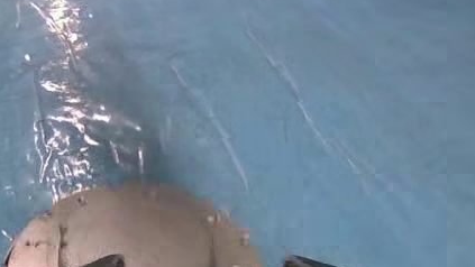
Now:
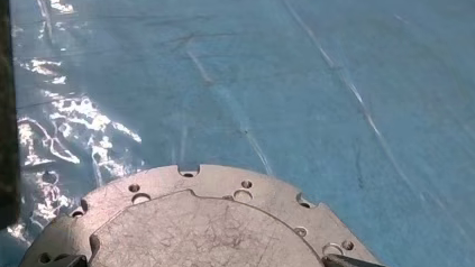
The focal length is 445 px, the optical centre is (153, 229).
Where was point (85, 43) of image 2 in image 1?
[99, 68]
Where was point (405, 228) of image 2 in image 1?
[315, 166]
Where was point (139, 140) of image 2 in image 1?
[139, 129]
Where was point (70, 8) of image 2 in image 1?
[86, 44]
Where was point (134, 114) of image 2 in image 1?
[135, 113]
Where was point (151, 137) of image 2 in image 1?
[147, 126]
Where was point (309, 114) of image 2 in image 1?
[255, 101]
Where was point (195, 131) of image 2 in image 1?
[177, 120]
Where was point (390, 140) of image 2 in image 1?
[311, 113]
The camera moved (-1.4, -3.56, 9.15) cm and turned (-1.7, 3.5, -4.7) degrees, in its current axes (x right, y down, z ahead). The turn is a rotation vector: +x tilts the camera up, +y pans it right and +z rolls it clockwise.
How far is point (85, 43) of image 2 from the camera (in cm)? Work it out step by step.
Match in image 1: (99, 68)
Lens distortion: small
Corrected for the turn = (99, 68) rotated by (1.7, -3.5, 4.7) degrees = (85, 46)
Shift in y = 46 − 43 = 3 px, too small to triangulate
Depth ≈ 22.7 cm
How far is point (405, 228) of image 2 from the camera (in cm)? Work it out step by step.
Match in image 1: (315, 166)
Lens distortion: small
Corrected for the turn = (315, 166) rotated by (1.7, -3.5, 4.7) degrees = (291, 166)
Shift in x = 291 − 405 = -114 px
Pixels from centre = 291 − 153 = 138 px
Depth = (focal length × move right − pixels from centre × move ahead) / shift = (445 × (-1.4) − 138 × 9.15) / (-114) = (-623 − 1262.7) / (-114) = -1885.7 / (-114) = 16.5 cm
